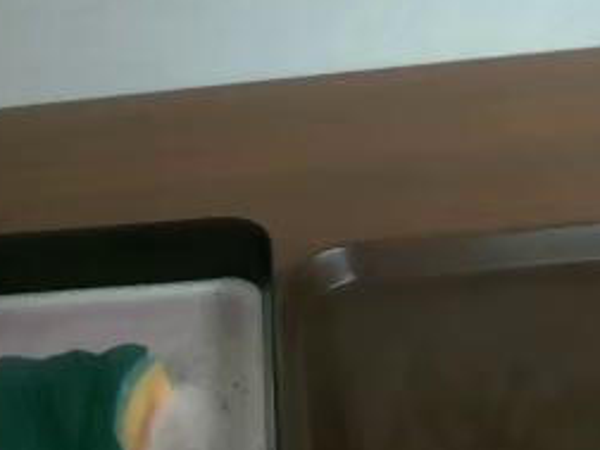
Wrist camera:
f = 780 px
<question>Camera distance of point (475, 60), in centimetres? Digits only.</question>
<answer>63.6</answer>
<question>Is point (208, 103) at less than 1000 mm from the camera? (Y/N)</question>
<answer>Y</answer>
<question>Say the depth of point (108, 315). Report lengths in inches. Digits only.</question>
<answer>14.6</answer>
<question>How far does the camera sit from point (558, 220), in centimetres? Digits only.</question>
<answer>43.4</answer>
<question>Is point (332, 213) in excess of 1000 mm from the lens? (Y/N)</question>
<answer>N</answer>
